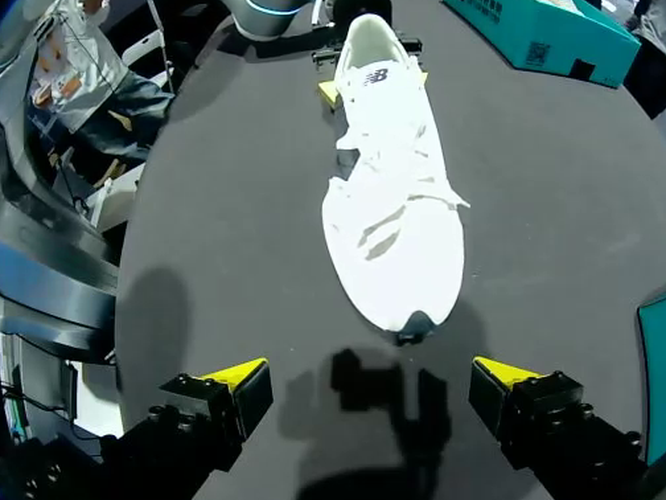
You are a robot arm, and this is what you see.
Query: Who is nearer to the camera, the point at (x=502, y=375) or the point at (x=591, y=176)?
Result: The point at (x=502, y=375).
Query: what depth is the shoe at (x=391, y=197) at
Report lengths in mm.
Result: 177 mm.
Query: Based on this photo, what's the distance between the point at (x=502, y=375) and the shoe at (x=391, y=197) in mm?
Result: 126 mm.
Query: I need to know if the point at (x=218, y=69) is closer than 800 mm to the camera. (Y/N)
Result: Y.
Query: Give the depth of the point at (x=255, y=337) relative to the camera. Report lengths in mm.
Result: 233 mm.
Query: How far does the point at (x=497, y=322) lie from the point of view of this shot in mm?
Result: 197 mm.
